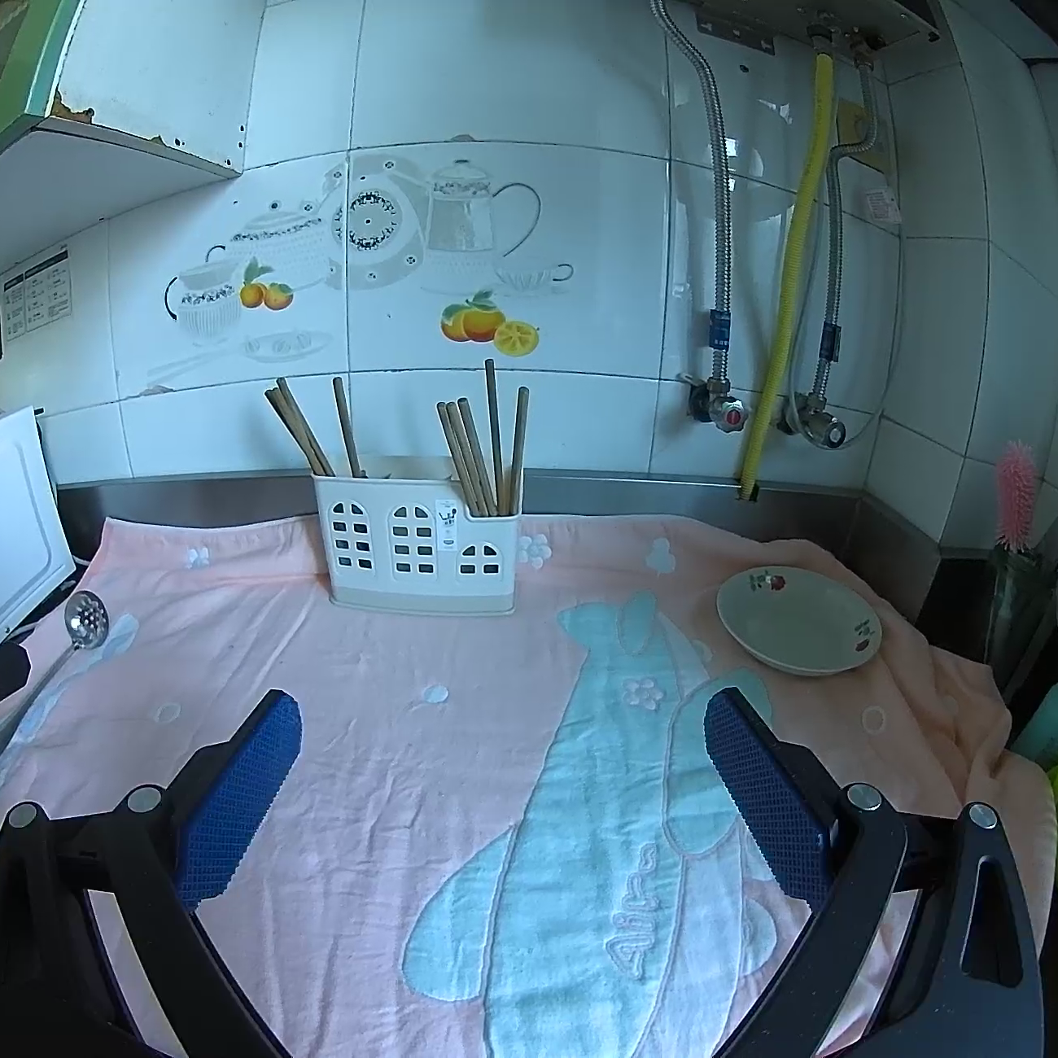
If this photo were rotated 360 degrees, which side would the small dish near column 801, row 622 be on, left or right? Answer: Right
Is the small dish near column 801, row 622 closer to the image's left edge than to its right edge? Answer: No
